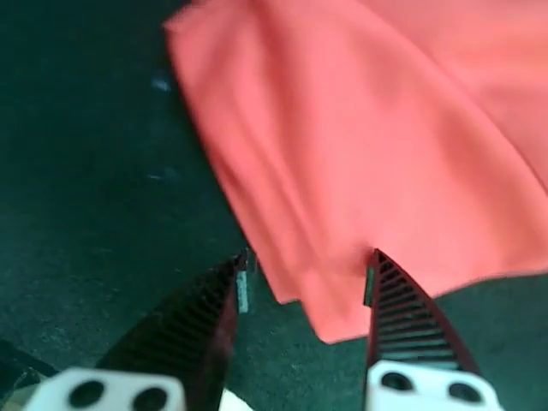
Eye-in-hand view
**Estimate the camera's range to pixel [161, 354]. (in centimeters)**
8.5

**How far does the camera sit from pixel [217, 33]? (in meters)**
0.123

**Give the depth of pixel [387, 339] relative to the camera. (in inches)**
3.6

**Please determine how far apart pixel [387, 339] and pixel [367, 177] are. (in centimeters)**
6.6

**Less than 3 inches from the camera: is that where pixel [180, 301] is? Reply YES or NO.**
NO

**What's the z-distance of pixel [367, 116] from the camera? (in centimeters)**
13.3

